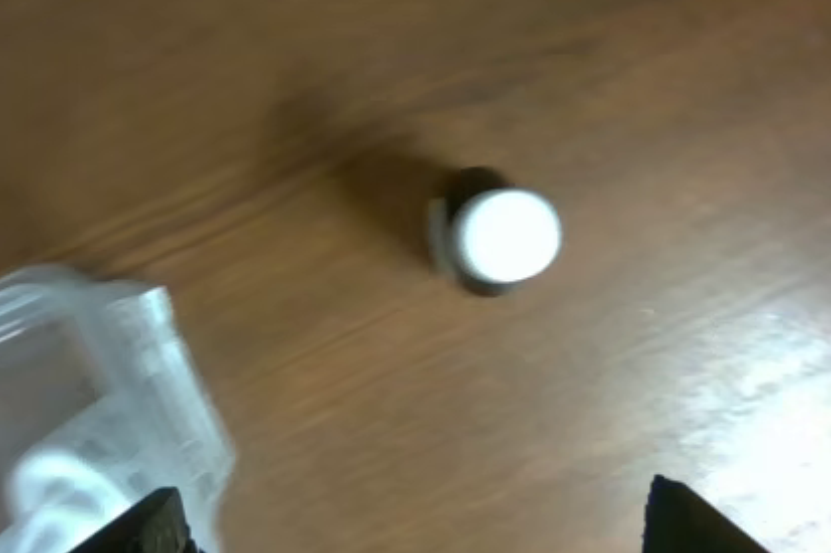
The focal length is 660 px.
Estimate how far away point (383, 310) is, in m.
0.326
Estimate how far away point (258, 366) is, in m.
0.328
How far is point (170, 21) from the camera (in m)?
0.312
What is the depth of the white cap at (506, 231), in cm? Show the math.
Physical span: about 3.0 cm
Edge pixels: (506, 190), (506, 282)
Span in the image = 282 - 190 = 92 px
Distance from the camera = focal length * physical span / span in the image = 660 * 3.0 / 92 = 21.5 cm
